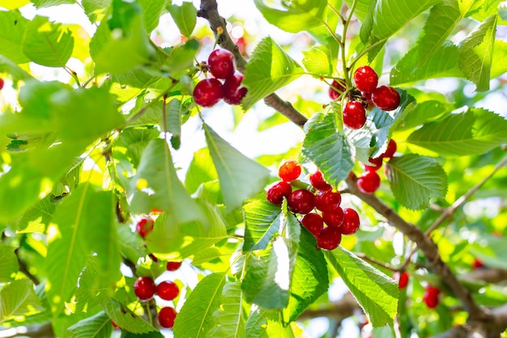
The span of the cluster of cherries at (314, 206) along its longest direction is 6.6 centimetres.
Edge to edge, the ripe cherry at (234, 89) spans 2.1 centimetres.
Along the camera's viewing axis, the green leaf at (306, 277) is 52.4 centimetres out.
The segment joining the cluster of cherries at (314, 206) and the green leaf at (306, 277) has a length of 5.6 centimetres.
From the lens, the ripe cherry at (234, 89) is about 52.4 centimetres away.
